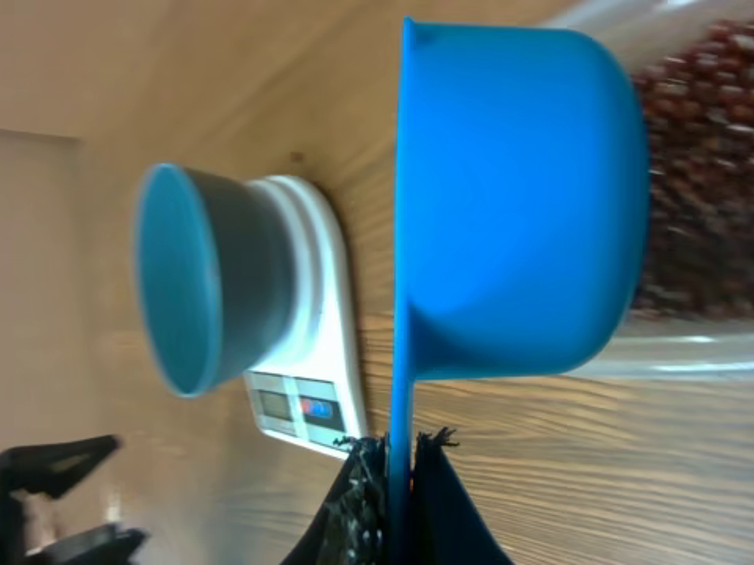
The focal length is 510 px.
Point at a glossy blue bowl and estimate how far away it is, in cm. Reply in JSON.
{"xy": [215, 273], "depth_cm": 30.1}
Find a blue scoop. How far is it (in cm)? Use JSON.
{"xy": [522, 185], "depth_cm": 9.1}
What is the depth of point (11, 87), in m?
0.737
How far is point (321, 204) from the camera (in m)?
0.371
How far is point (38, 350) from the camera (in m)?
0.964
